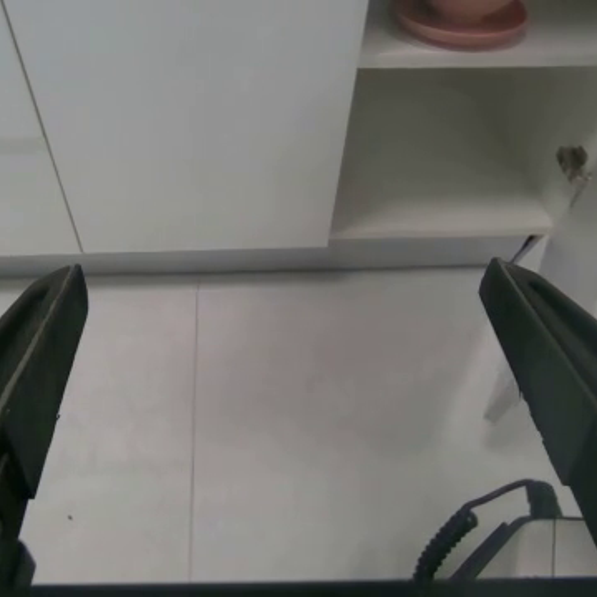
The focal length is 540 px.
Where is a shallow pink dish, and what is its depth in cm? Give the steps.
Pixel: (486, 33)
Edges: (400, 24), (526, 24)
Size in pixels = 526 - 400 = 126 px
Physical size ~ 15.2 cm
Distance from the camera = focal length * physical size / size in pixels = 540 * 15.2 / 126 = 65.1 cm
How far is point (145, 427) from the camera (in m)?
0.790
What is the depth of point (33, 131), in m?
0.683
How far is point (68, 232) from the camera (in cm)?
82.0
